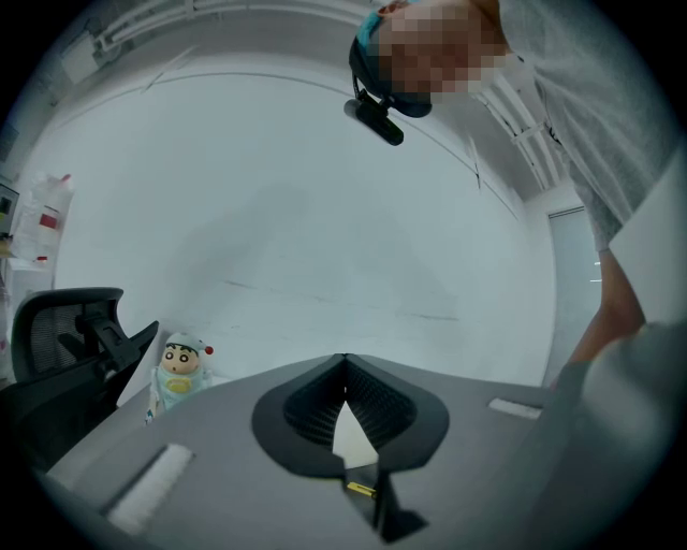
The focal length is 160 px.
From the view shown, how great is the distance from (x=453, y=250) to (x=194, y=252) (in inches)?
41.36

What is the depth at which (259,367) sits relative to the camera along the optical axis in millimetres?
419

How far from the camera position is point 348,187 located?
558 millimetres

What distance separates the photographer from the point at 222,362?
0.386 m

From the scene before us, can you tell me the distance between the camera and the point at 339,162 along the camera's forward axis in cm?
55.7

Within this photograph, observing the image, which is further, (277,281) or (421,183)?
(421,183)

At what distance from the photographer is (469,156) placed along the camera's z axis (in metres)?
0.956

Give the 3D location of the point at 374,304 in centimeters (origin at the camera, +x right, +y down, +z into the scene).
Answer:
(11.4, 10.4, 54.9)

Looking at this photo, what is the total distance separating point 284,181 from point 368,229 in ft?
1.107

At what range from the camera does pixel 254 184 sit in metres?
0.455

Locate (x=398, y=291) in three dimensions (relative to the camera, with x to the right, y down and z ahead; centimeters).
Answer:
(21.5, 6.4, 58.5)

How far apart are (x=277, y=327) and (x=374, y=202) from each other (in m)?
0.554

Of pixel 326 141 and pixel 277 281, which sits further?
pixel 326 141

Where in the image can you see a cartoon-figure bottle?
(179, 365)

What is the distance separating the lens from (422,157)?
0.719m

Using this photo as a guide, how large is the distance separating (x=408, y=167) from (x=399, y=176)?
0.347 ft

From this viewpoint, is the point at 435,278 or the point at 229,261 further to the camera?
the point at 435,278

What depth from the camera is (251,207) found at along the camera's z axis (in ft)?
1.473
